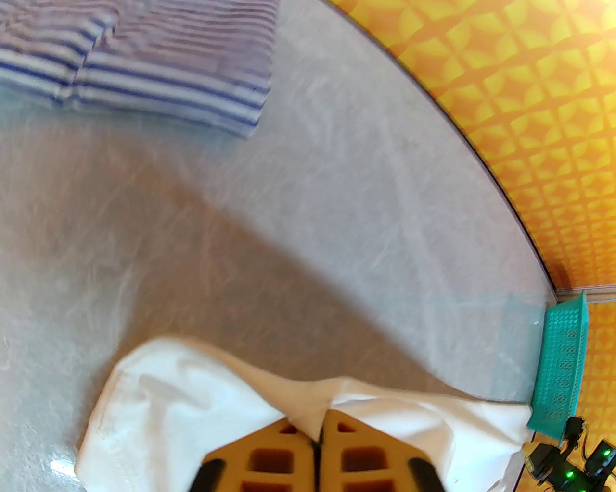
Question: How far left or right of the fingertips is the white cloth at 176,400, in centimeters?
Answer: 6.1 cm left

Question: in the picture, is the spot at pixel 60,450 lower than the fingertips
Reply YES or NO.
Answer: YES

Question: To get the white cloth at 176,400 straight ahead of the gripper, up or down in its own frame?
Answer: down

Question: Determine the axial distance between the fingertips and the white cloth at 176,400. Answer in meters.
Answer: 0.035 m

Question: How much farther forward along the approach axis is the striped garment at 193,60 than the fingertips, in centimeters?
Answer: 10.6 cm

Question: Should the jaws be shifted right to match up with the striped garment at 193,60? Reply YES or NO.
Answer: NO

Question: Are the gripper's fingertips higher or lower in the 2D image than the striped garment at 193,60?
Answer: lower

